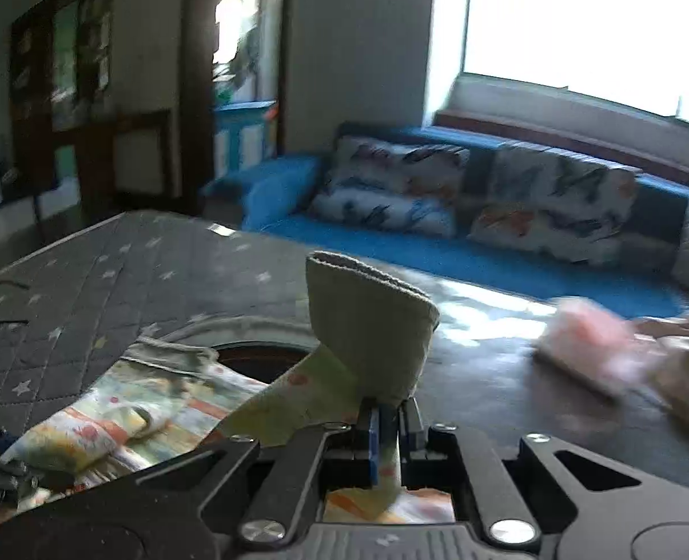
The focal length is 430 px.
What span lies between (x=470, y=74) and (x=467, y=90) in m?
0.172

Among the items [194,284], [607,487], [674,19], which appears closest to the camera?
[607,487]

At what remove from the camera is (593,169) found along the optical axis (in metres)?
1.475

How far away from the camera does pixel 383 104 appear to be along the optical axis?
1.966m

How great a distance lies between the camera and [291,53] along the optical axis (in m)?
2.056

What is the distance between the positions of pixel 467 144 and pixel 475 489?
1.858 metres

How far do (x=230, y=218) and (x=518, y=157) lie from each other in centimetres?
117.5

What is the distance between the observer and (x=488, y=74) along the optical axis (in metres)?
2.338

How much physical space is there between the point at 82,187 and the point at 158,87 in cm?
105.3

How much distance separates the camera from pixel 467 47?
91.68 inches

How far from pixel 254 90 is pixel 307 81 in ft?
7.290

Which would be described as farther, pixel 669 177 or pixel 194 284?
pixel 669 177

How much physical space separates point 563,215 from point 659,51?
1.561 metres

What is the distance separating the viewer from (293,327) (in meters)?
0.450

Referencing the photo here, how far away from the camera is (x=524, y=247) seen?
158.6 cm

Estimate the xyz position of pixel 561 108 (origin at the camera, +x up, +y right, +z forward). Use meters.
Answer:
(1.014, 1.221, 2.086)

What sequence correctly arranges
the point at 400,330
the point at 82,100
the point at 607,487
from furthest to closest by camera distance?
the point at 82,100
the point at 400,330
the point at 607,487

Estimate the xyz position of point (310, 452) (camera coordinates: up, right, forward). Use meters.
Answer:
(-0.036, -0.008, 0.083)

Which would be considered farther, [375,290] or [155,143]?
[155,143]

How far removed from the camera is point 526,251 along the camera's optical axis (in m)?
1.575

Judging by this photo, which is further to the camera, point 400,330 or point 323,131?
point 323,131

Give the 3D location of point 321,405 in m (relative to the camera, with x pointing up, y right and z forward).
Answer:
(-0.045, -0.009, 0.148)

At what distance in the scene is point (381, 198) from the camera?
1.757m
